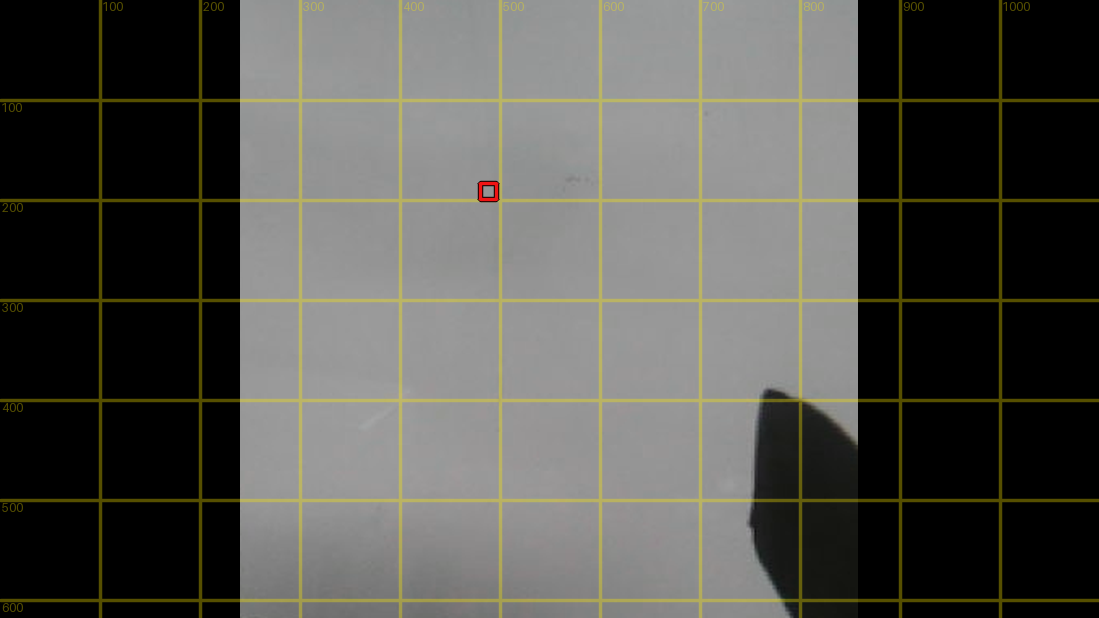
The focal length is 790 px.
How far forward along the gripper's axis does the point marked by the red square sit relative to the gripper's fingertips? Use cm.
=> 20.8
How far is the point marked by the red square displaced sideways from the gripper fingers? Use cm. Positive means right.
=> -0.2
